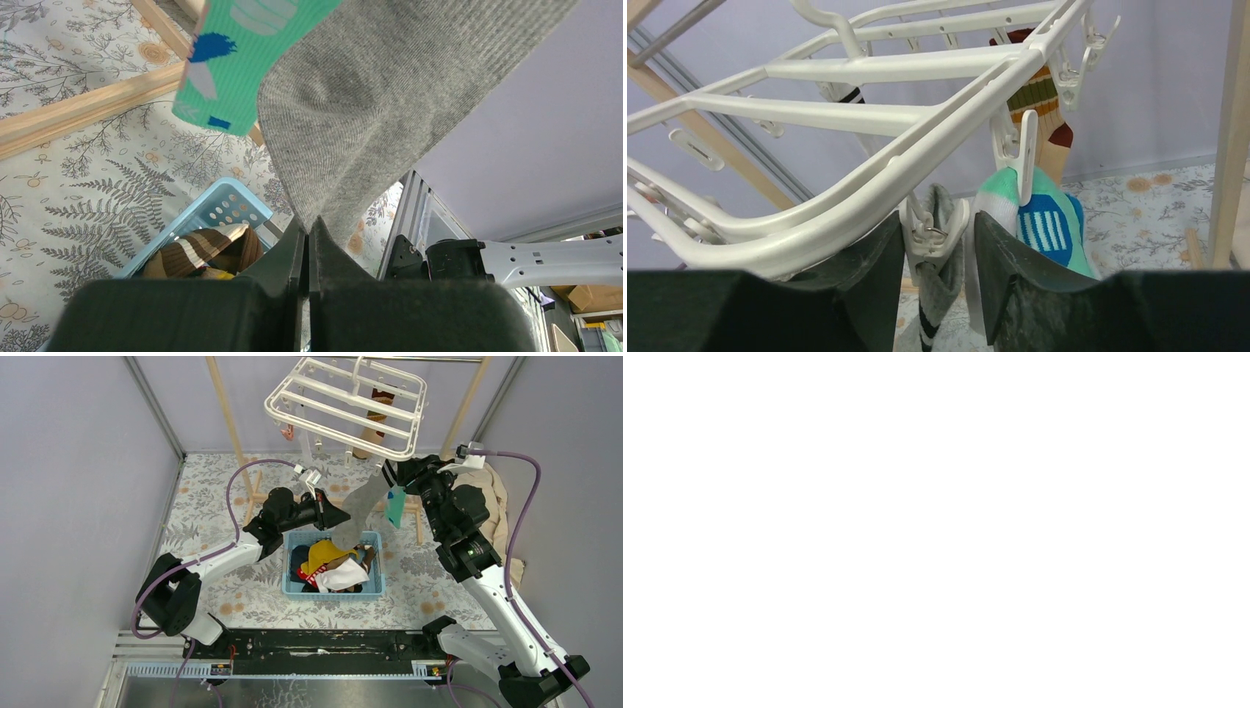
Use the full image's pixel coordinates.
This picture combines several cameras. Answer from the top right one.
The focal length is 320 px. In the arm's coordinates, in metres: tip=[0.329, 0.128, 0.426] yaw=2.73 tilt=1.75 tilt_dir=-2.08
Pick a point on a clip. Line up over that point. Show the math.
Clip: at (935, 231)
Going straight down, the gripper lands at: (939, 218)
Offset right in the image ~ 0.000 m
Offset up in the image ~ -0.009 m
Image right, in the arm's axes = (cos(yaw), sin(yaw)) = (cos(2.73), sin(2.73)) = (-0.916, 0.400)
Image up, in the arm's axes = (-sin(yaw), cos(yaw)) = (-0.400, -0.916)
Move = offset right * image right + offset up * image up = 0.000 * (-0.916, 0.400) + (-0.009) * (-0.400, -0.916) = (0.004, 0.008) m
Goal = tip + move = (0.329, 0.128) + (0.004, 0.008) = (0.333, 0.136) m
Distance to move = sqrt(0.004**2 + 0.008**2) = 0.009 m
Lined up before the move (within 0.02 m)? 0.009 < 0.02, so yes
